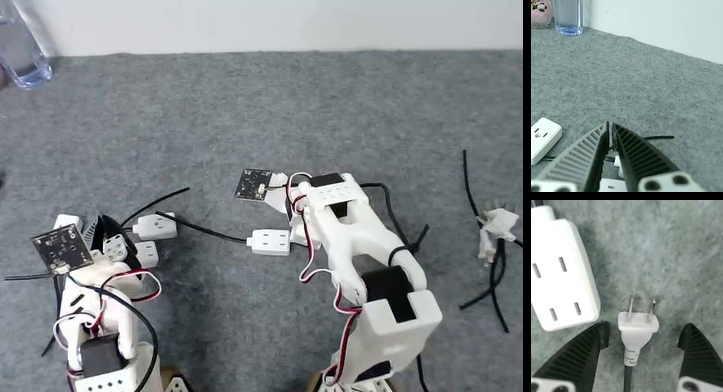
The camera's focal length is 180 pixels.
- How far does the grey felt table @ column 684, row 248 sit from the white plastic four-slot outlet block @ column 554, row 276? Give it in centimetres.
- 7.2 cm.
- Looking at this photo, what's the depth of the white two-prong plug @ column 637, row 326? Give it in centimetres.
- 10.8 cm.
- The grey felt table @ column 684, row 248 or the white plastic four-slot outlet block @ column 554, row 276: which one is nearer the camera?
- The white plastic four-slot outlet block.
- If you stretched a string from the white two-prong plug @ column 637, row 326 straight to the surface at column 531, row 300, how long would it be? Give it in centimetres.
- 5.9 cm.
